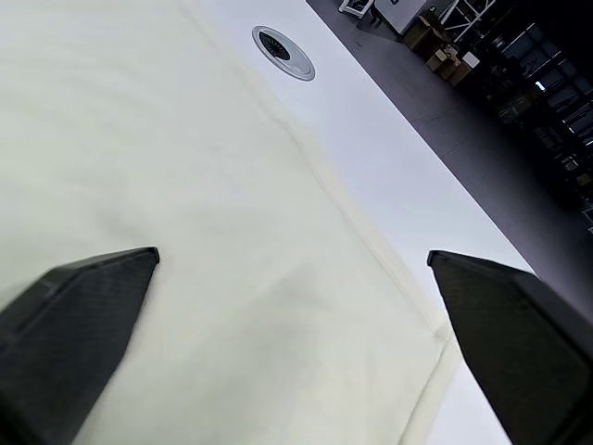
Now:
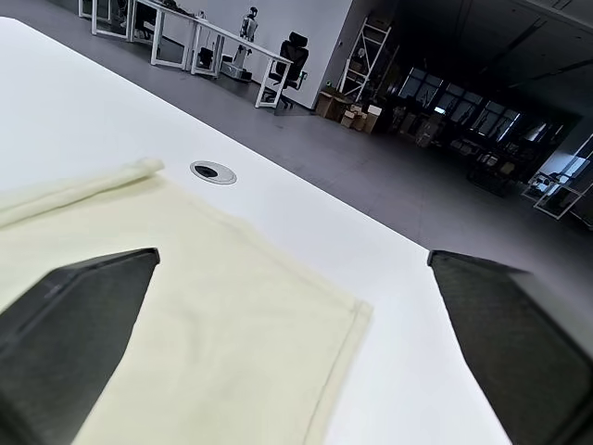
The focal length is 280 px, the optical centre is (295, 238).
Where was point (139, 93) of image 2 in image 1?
out of view
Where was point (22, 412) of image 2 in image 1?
on the gripper
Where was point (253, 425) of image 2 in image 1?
out of view
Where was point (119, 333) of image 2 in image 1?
on the gripper
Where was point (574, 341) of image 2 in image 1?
on the gripper
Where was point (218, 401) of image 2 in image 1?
out of view
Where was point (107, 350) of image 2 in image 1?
on the gripper
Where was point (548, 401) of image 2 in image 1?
on the gripper
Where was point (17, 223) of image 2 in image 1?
out of view
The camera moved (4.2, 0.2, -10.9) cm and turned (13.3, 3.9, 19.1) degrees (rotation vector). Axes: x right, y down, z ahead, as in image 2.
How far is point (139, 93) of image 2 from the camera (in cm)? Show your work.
Same point in image 1: out of view, so can't triangulate
Depth by eye ≈ 52.2 cm
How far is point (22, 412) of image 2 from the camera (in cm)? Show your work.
Same point in image 1: it moves with the camera, so can't triangulate
Depth by eye ≈ 4.5 cm
